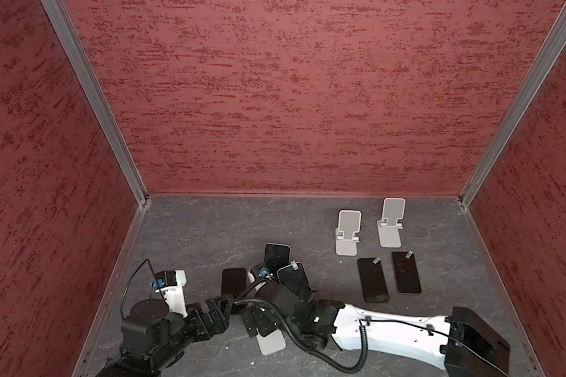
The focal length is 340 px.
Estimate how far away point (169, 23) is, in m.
0.82
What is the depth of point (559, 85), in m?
0.86
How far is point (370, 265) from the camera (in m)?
1.04
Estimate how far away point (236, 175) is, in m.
1.19
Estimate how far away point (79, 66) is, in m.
0.88
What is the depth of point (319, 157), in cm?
112.0
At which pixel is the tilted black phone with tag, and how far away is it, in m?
(292, 277), 0.869 m
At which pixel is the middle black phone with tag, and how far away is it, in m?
(374, 285), 1.003 m
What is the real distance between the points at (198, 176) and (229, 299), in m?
0.64
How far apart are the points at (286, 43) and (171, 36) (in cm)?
28.5
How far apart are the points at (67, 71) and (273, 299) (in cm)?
79.8
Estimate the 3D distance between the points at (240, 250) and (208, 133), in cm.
37.9
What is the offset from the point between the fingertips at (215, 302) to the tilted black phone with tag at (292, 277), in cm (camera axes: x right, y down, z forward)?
16.8, -3.4, 14.2
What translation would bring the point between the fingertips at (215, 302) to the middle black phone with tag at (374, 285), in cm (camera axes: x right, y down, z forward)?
41.2, 0.9, 27.6
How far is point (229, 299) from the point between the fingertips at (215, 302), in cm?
5.2
